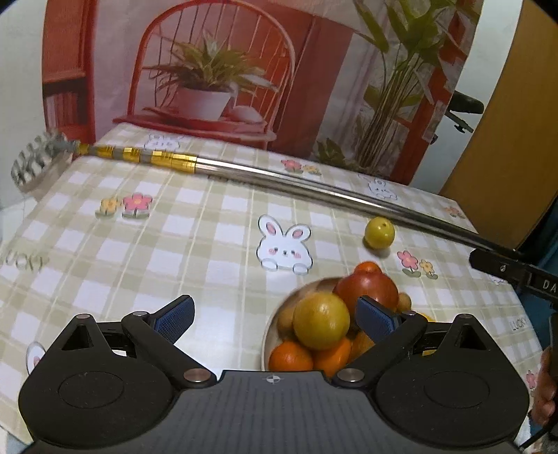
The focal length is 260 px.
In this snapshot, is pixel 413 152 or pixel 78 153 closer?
pixel 78 153

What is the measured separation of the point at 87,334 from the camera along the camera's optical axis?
74mm

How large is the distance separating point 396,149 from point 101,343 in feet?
2.641

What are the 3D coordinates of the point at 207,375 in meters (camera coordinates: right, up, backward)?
(-0.018, -0.036, -0.060)

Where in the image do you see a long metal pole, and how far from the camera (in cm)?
(314, 187), 38.0 cm

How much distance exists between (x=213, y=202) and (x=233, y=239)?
0.071 m

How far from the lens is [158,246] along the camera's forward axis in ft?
0.844

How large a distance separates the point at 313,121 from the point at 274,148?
126 mm

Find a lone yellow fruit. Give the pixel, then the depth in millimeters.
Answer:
[379,232], 324 millimeters

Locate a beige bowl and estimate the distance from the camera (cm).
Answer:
(270, 326), 20.3 cm

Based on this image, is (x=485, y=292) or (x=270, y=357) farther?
(x=485, y=292)

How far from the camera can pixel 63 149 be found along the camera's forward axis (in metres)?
0.326

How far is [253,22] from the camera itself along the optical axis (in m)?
0.426

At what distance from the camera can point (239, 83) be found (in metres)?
0.533

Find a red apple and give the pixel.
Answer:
(370, 290)

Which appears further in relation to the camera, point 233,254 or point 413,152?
point 413,152

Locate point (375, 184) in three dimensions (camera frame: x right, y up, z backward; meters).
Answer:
(0.201, 0.106, -0.498)

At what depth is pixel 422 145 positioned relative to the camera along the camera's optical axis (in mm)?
677

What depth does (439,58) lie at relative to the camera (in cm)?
48.5

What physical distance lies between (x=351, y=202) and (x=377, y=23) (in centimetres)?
48.2

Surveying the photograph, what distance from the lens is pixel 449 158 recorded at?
2.948 feet

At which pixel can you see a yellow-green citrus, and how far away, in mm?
(321, 325), 172 mm
